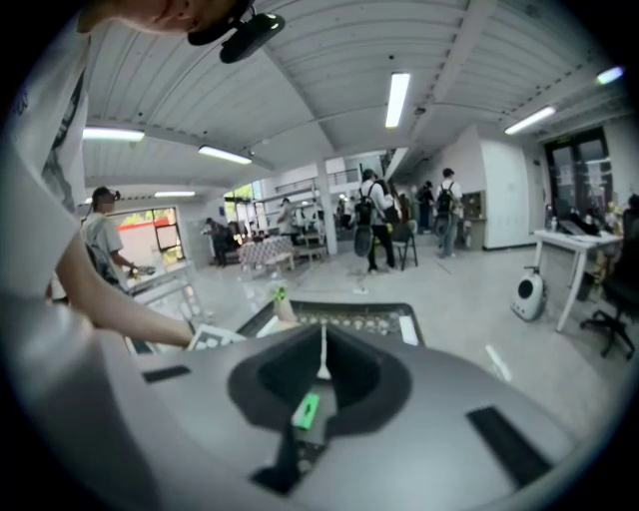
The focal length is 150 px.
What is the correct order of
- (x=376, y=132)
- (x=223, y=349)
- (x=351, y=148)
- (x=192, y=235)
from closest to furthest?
(x=223, y=349), (x=376, y=132), (x=351, y=148), (x=192, y=235)

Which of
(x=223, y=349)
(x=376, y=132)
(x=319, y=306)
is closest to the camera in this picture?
(x=223, y=349)

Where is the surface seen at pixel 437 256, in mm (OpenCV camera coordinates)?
(2353, 113, 2666)

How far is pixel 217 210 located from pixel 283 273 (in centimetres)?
472.3

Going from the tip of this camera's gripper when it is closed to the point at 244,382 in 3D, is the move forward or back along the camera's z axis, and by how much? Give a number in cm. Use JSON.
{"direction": "back", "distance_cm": 5.4}

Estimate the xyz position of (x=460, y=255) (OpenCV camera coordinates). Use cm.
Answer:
(286.4, 7.3, 249.9)

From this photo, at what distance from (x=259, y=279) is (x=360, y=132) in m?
4.00

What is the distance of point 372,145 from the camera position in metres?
3.29

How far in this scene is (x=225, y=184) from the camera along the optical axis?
4.45m

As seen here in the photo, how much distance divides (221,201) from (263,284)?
16.309 ft

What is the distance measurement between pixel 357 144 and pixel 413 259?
3162 mm

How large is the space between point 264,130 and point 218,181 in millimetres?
2920

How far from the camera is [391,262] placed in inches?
97.69

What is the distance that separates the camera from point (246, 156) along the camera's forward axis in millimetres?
2603

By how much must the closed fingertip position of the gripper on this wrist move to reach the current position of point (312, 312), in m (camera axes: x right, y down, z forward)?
(-0.041, 0.207, 0.502)

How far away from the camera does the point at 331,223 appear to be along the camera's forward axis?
4010mm

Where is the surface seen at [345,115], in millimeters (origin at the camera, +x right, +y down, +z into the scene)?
(417, -2536, 2216)

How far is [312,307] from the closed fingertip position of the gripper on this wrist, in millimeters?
560

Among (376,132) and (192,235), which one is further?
(192,235)

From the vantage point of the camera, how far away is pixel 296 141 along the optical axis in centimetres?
292.7

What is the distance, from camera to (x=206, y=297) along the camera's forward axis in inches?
92.57

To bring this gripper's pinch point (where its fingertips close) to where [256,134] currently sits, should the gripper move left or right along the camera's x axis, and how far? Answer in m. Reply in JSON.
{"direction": "left", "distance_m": 1.313}

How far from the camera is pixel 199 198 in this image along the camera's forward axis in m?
4.76

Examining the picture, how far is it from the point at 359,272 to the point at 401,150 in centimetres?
407.9

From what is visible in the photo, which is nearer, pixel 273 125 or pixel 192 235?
pixel 273 125

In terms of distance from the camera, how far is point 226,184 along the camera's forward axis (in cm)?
450.0
